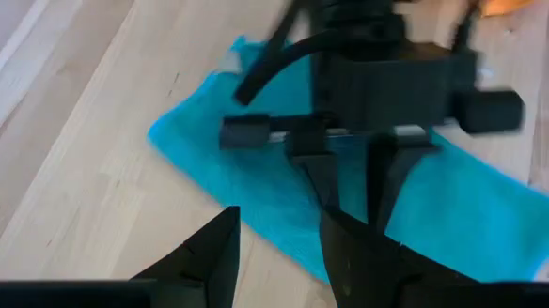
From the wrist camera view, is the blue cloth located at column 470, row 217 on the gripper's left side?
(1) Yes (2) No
(2)
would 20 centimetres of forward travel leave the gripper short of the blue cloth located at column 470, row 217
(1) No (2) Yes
(1)
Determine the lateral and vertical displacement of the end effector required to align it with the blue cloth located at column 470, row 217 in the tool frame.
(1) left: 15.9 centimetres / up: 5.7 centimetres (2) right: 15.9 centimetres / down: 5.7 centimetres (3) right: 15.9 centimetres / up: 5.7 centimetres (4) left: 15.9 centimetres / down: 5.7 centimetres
(2)
